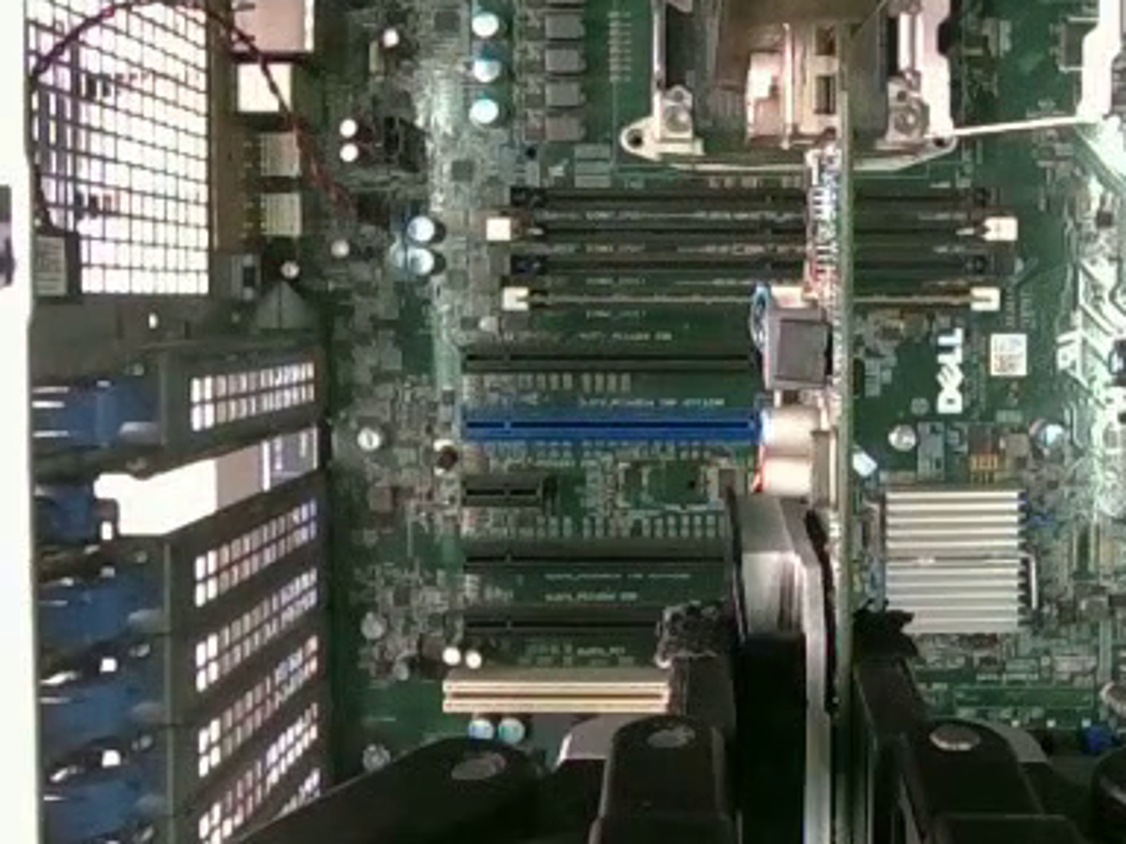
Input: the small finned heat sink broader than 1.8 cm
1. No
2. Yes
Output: 2. Yes
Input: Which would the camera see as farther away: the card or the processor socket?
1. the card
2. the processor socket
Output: 2. the processor socket
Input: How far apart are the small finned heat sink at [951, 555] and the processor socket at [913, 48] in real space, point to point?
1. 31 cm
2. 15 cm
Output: 2. 15 cm
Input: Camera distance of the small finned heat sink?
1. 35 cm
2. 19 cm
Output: 1. 35 cm
